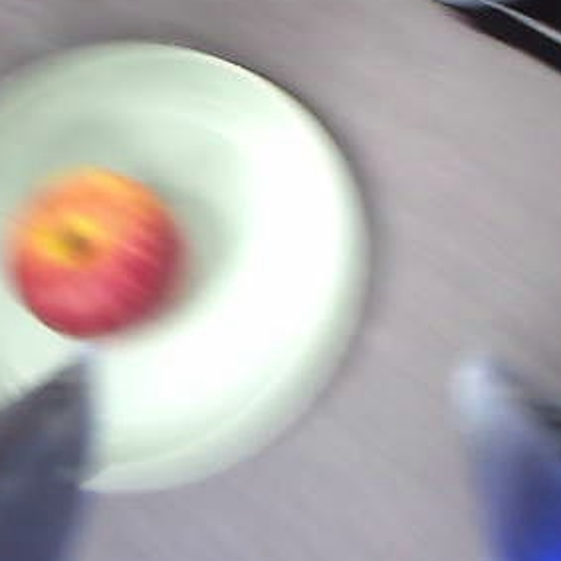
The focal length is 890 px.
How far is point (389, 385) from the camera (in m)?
0.397
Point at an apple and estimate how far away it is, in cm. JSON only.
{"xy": [96, 252], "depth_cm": 34.6}
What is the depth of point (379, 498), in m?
0.383
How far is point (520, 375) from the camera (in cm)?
39.3
